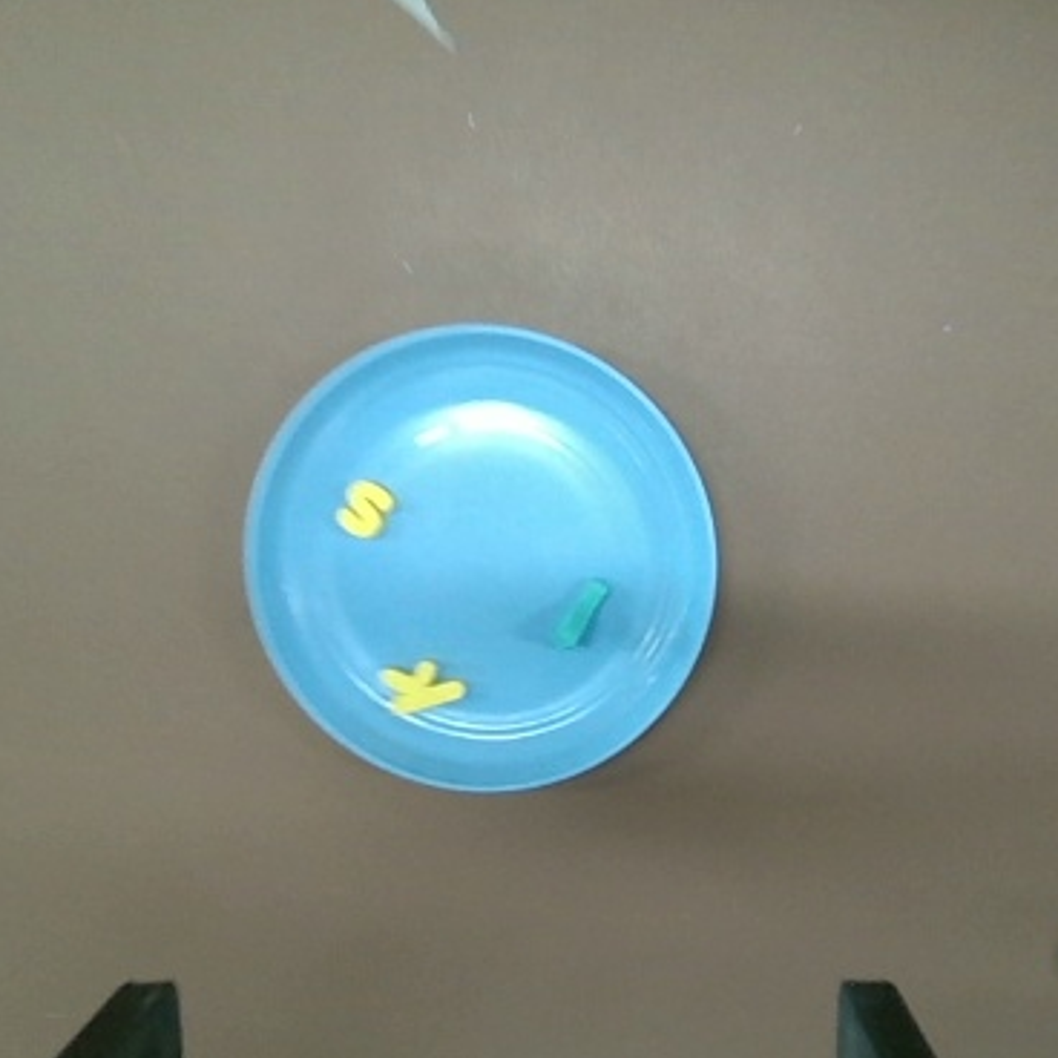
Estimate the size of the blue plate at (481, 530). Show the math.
Real span ≈ 19.6 cm
Opposite edges: (245, 557), (714, 557)
Span in the image = 714 - 245 = 469 px
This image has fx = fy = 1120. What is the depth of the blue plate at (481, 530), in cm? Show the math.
Depth = focal length · real span / span in the image = 1120 · 19.6 / 469 = 46.8 cm
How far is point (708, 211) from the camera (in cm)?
46.1
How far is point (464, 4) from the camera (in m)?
0.452
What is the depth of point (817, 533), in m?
0.482
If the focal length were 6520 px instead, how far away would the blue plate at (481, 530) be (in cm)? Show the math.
Depth = focal length · real span / span in the image = 6520 · 19.6 / 469 = 272.5 cm
